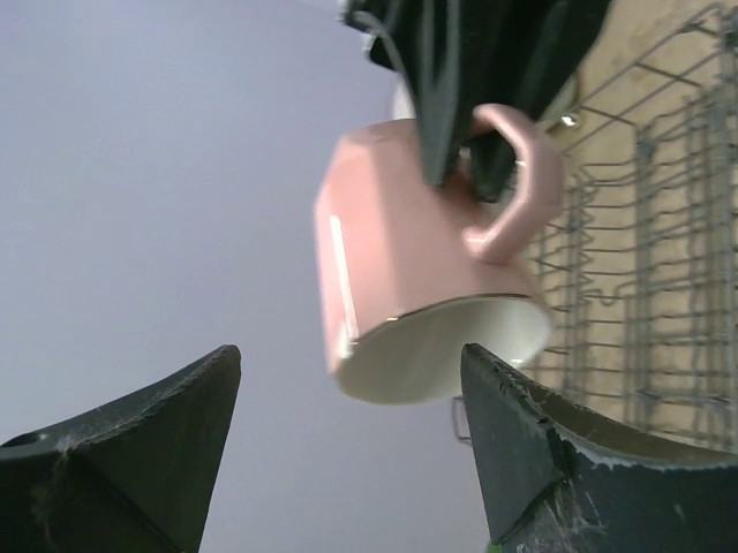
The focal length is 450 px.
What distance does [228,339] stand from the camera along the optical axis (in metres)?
0.656

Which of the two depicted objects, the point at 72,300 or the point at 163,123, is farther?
the point at 163,123

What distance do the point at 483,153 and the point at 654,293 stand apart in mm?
434

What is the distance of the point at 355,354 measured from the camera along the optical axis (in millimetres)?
150

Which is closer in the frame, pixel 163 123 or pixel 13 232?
pixel 13 232

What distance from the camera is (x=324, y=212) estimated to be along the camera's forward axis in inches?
7.25

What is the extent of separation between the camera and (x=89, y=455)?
0.069 m

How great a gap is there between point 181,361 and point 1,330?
225mm

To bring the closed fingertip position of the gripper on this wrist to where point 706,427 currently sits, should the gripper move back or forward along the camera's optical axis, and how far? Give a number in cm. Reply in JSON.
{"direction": "forward", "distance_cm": 26.3}

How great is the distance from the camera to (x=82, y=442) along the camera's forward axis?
7.2cm

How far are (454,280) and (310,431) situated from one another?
0.583 metres

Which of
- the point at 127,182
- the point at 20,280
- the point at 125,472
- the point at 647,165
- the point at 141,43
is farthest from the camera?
the point at 141,43

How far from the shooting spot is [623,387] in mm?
511

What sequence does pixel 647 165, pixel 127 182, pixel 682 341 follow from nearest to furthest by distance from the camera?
pixel 682 341
pixel 647 165
pixel 127 182

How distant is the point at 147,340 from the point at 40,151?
0.312m

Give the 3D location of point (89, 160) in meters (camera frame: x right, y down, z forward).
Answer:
(-0.417, -0.175, 0.648)

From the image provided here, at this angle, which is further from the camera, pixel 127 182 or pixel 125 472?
pixel 127 182

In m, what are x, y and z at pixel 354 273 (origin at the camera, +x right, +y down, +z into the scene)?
(-0.007, -0.002, 0.155)

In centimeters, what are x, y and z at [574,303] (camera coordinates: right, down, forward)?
(27.5, 3.2, 61.4)

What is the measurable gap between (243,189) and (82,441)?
0.669 m

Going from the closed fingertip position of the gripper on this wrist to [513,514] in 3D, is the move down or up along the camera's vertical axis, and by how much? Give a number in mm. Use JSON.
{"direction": "down", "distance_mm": 26}

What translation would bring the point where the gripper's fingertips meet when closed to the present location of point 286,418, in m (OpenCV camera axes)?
(-0.121, 0.178, 0.508)

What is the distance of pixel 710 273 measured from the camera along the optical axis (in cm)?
43.3

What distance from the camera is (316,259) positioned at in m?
0.712

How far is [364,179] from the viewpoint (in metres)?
0.171

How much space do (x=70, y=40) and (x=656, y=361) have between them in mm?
905

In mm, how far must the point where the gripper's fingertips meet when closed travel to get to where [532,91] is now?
108
